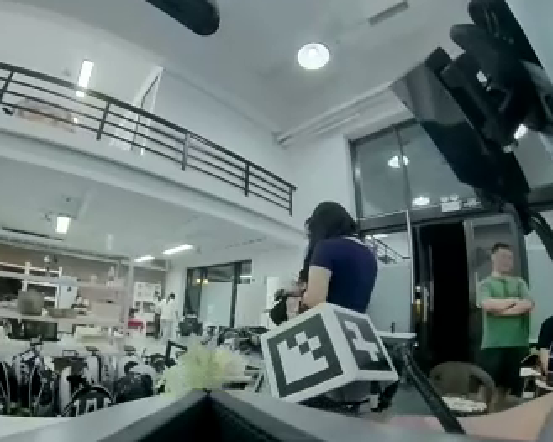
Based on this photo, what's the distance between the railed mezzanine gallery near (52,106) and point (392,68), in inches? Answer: 207.8 inches.
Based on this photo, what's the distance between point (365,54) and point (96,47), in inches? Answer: 185.6 inches.
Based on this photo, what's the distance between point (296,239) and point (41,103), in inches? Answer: 180.3 inches.
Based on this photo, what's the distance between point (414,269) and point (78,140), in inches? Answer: 190.0 inches.
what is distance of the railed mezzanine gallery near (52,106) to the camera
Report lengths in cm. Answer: 223.7 centimeters.
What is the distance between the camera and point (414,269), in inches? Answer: 152.3 inches.
